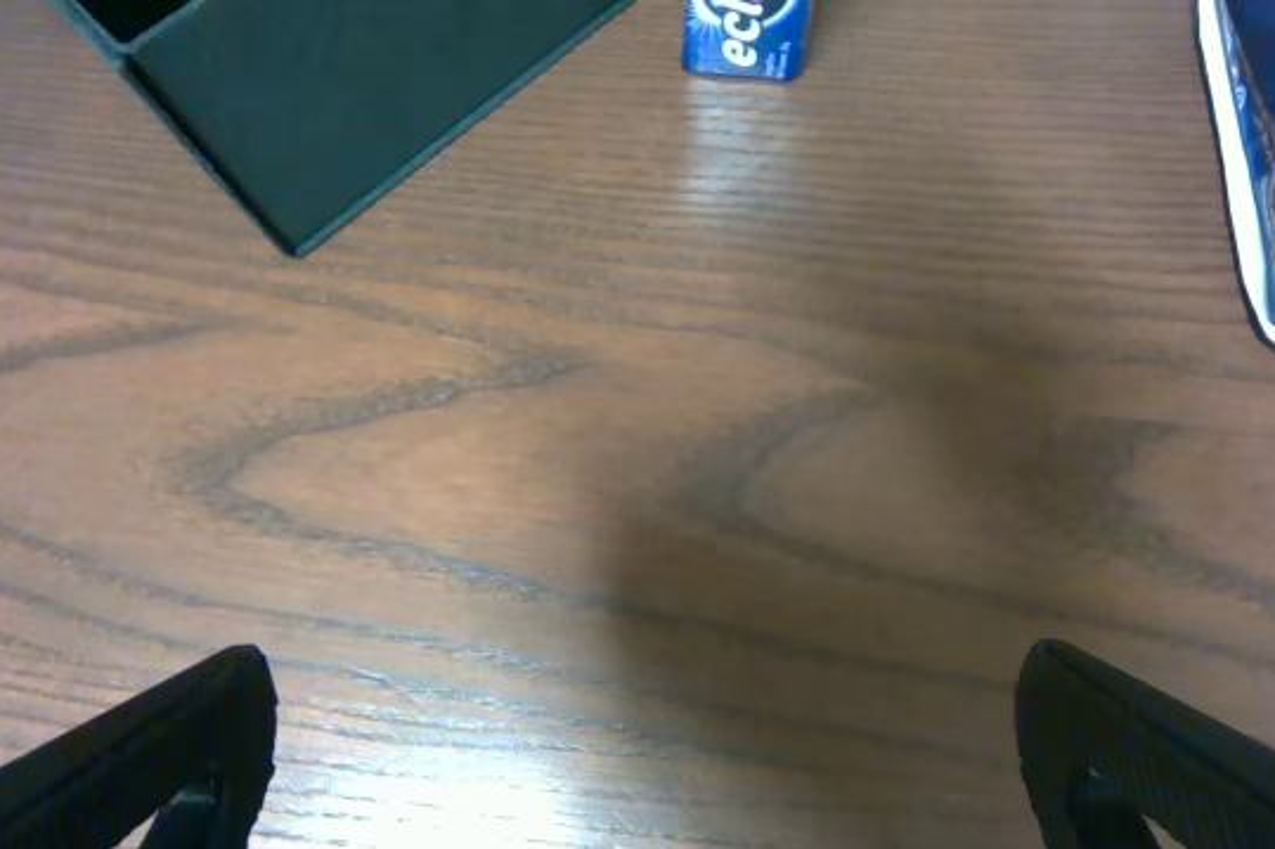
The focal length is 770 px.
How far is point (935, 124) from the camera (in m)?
0.236
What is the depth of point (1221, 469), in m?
0.195
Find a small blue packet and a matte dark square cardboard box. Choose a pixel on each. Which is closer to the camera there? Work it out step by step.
Small blue packet: at (748, 46), depth ~ 23.4 cm
Matte dark square cardboard box: at (313, 93), depth ~ 20.6 cm
Comparison: 20.6 < 23.4
Closer to the camera: matte dark square cardboard box
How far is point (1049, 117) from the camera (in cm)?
23.5
